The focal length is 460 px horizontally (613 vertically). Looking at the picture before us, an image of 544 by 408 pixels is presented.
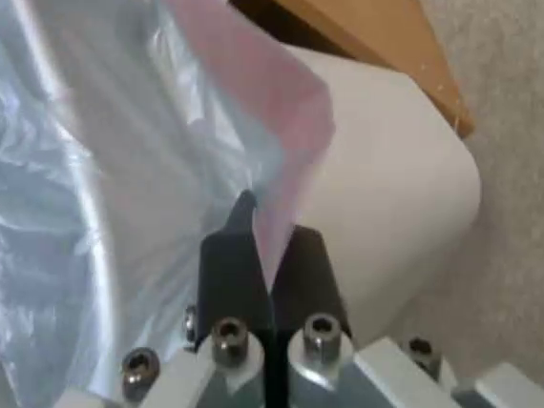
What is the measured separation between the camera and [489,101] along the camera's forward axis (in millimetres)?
488

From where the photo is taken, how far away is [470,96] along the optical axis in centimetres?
50.7

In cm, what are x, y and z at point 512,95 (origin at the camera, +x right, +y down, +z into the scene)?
(23.1, -7.9, 47.1)

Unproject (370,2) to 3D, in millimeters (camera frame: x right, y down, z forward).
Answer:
(102, -159, 494)

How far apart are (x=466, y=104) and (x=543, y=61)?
0.075 meters

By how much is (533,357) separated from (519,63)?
0.207m

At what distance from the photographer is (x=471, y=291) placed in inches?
18.40

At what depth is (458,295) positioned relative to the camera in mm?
477

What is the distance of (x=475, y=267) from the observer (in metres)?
0.468

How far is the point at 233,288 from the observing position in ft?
0.365

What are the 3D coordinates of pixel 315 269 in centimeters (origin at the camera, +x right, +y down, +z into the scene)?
(1.0, 1.2, 11.8)

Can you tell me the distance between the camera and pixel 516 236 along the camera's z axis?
0.443 meters

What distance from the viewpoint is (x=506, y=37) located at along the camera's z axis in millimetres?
490

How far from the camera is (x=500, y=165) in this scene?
1.527 feet
